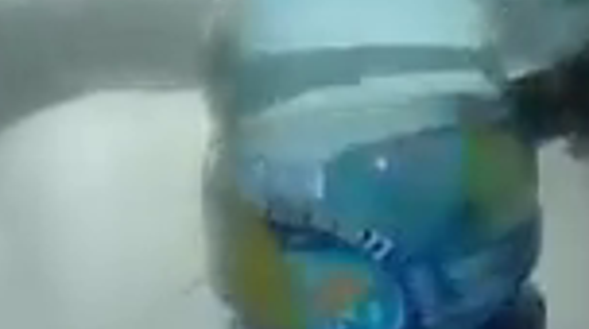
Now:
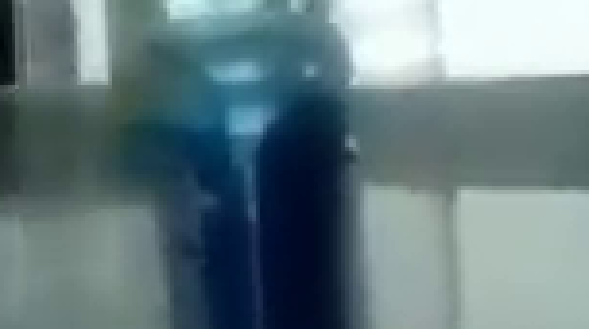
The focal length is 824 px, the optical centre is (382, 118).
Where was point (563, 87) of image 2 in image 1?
out of view
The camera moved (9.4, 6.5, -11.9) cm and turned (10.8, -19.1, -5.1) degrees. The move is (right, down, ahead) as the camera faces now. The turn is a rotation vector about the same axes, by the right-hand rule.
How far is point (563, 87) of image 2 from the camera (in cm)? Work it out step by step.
Match in image 1: out of view, so can't triangulate
Depth by eye ≈ 154.7 cm
